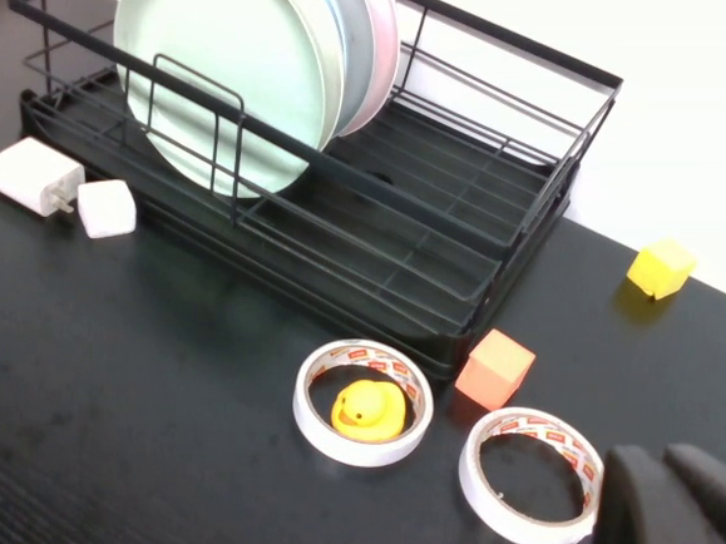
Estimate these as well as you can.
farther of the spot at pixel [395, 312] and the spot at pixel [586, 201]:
The spot at pixel [586, 201].
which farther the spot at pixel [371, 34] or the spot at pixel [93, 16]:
The spot at pixel [93, 16].
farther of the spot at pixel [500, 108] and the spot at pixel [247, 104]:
The spot at pixel [500, 108].
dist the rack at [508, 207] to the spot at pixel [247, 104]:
264 millimeters.
